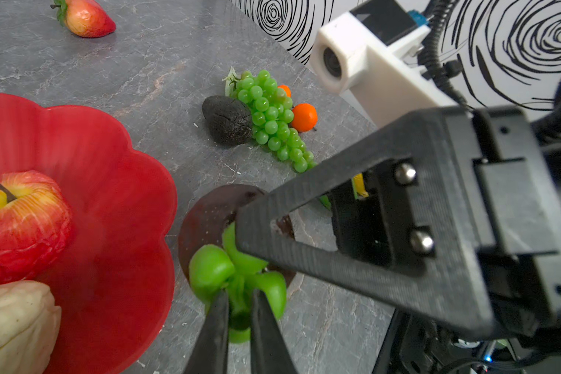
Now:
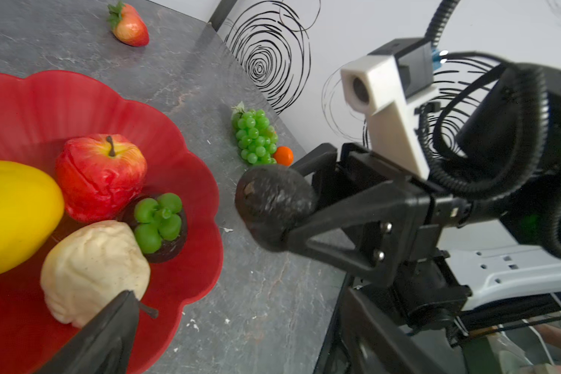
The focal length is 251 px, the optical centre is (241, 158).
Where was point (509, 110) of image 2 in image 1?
moved
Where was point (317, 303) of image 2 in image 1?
[363, 311]
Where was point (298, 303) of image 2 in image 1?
[329, 317]
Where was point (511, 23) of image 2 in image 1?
out of view
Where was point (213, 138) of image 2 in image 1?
[203, 118]
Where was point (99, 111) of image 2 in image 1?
[20, 130]
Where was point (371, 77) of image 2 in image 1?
moved
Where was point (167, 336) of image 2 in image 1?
out of view
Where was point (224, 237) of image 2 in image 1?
hidden
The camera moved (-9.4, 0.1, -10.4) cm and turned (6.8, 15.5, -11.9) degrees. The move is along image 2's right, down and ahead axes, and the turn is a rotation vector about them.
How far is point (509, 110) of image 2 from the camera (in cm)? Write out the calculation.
Match in image 1: it moved, so can't triangulate
Estimated depth ≈ 16.6 cm
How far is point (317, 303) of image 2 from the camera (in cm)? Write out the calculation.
Match in image 1: (363, 311)
Lens distortion: small, but non-square pixels can throw off triangulation
Estimated depth ≈ 37.6 cm
